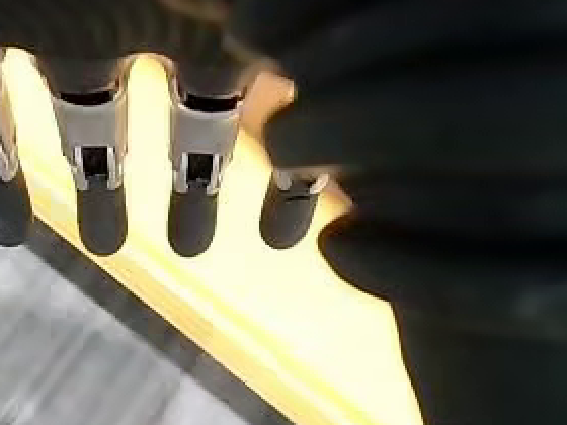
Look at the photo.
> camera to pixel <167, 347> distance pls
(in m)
0.594 m
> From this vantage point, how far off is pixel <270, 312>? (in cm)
43.7 cm
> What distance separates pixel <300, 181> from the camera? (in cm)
14.1 cm
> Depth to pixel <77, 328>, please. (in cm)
55.7 cm
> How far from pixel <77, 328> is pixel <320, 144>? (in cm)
54.0 cm
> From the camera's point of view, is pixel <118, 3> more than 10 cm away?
no
